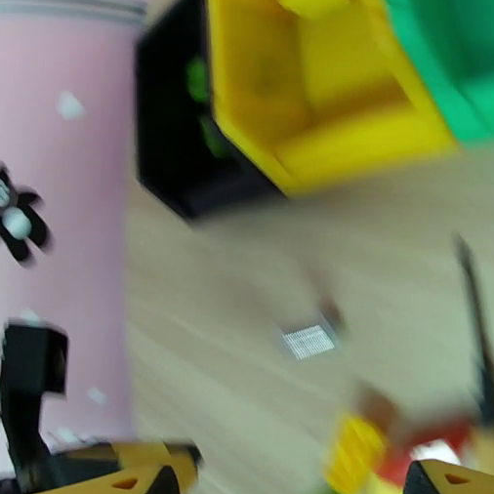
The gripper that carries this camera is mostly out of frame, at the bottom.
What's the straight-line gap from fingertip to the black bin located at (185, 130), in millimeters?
Close to 326 mm.
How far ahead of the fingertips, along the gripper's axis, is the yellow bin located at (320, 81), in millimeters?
Around 242 mm forward.
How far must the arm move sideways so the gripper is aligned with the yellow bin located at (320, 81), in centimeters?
From here, 2 cm right.
